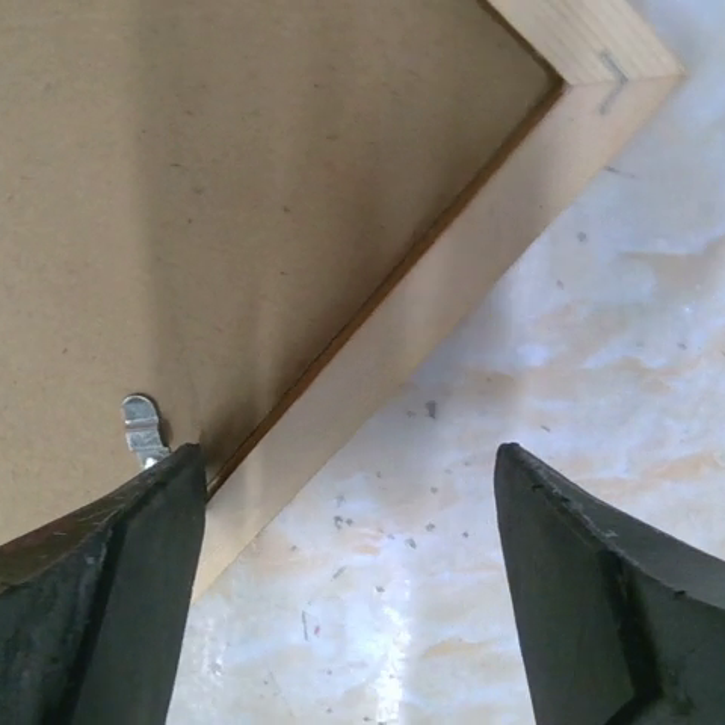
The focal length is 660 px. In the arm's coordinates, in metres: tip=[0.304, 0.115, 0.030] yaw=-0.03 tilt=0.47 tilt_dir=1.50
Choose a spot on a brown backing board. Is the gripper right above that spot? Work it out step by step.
Brown backing board: pixel (82, 203)
Going straight down, the gripper lands at: (351, 431)
Gap right in the picture: about -0.057 m
Gap up in the picture: about 0.055 m
Picture right, in the arm's axes = (cos(yaw), sin(yaw)) = (cos(-0.03), sin(-0.03)) = (1.000, -0.030)
Picture up, in the arm's axes = (-sin(yaw), cos(yaw)) = (0.030, 1.000)
Move = gap right * picture right + gap up * picture up = -0.057 * (1.000, -0.030) + 0.055 * (0.030, 1.000) = (-0.055, 0.057) m
New position = tip + move = (0.304, 0.115) + (-0.055, 0.057) = (0.249, 0.172) m
Length of the move = sqrt((-0.055)^2 + 0.057^2) = 0.079 m
Lined up (within 0.02 m)? 0.079 >= 0.02, so no
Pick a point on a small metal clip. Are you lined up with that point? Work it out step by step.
Small metal clip: pixel (144, 437)
Going straight down, the gripper lands at: (351, 431)
Gap right in the picture: about -0.051 m
Gap up in the picture: about -0.003 m
Picture right, in the arm's axes = (cos(yaw), sin(yaw)) = (cos(-0.03), sin(-0.03)) = (1.000, -0.030)
Picture up, in the arm's axes = (-sin(yaw), cos(yaw)) = (0.030, 1.000)
Move = gap right * picture right + gap up * picture up = -0.051 * (1.000, -0.030) + (-0.003) * (0.030, 1.000) = (-0.051, -0.001) m
New position = tip + move = (0.304, 0.115) + (-0.051, -0.001) = (0.253, 0.114) m
Length of the move = sqrt((-0.051)^2 + (-0.001)^2) = 0.051 m
Lined up (within 0.02 m)? 0.051 >= 0.02, so no
